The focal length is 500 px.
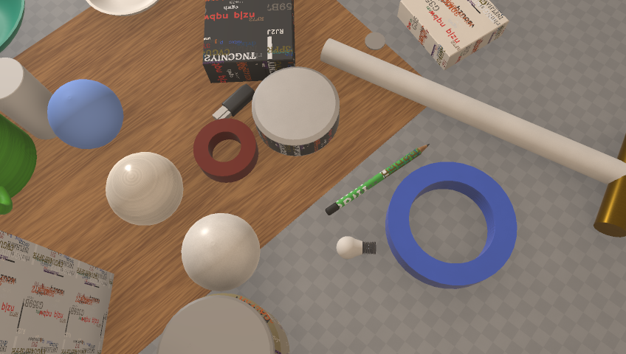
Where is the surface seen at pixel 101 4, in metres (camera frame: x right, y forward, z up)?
(-0.233, 0.550, 0.190)

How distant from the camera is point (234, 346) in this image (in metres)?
0.334

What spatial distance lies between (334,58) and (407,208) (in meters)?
0.173

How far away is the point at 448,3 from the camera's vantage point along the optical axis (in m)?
0.518

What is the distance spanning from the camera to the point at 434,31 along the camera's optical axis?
0.507 meters

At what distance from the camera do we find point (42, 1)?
0.570m

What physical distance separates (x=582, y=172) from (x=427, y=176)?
14.7 cm

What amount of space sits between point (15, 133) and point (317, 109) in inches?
11.35

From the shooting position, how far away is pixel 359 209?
1.554ft

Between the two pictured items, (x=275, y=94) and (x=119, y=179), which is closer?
(x=119, y=179)

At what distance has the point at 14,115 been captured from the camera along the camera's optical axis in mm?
458

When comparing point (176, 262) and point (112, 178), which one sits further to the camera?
point (176, 262)

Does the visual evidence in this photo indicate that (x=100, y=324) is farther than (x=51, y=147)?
No

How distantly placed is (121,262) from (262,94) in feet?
0.674

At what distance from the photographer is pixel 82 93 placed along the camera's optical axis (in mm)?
452

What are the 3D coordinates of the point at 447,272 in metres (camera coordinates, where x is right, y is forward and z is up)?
(0.116, 0.427, -0.082)

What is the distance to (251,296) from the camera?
450 millimetres
